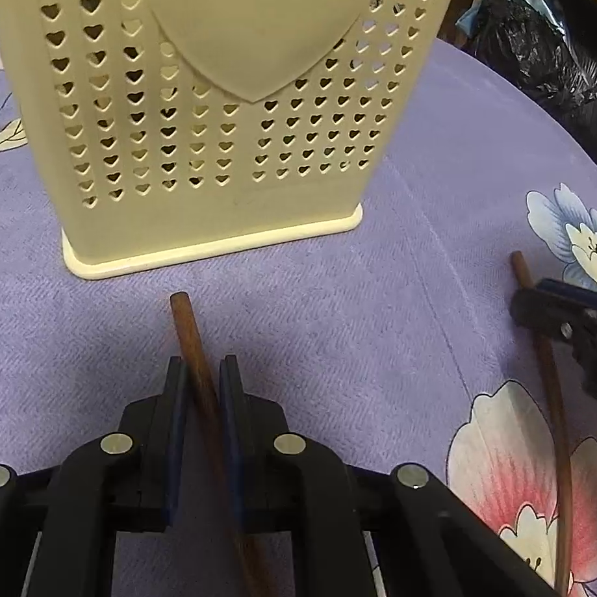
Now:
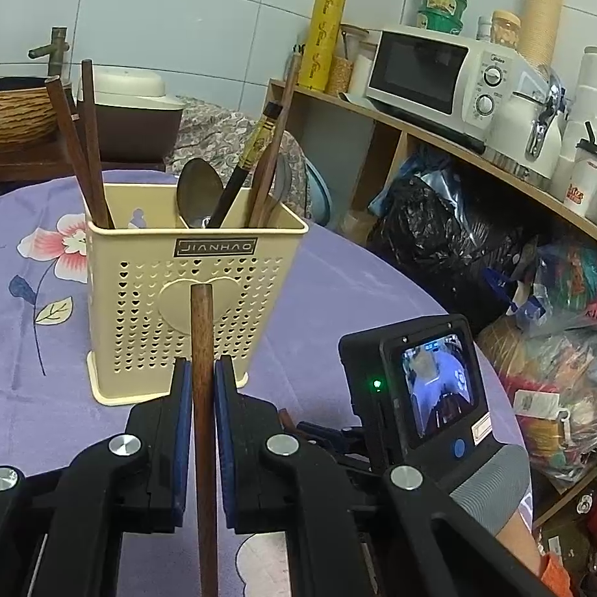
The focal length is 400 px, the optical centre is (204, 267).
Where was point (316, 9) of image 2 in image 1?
out of view
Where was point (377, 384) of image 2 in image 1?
moved
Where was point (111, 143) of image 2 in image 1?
out of view
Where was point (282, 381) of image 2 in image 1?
[417, 220]
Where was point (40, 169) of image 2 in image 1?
out of view
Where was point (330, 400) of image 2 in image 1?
[494, 260]
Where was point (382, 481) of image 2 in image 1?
on the gripper
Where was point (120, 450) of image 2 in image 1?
on the gripper
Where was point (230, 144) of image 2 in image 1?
out of view
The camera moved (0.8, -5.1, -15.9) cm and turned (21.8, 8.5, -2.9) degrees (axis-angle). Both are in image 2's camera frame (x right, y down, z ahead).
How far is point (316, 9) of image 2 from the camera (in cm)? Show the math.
Match in image 1: out of view, so can't triangulate
Depth ≈ 103.0 cm
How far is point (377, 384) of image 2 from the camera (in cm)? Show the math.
Match in image 1: it moved, so can't triangulate
Depth ≈ 15.7 cm
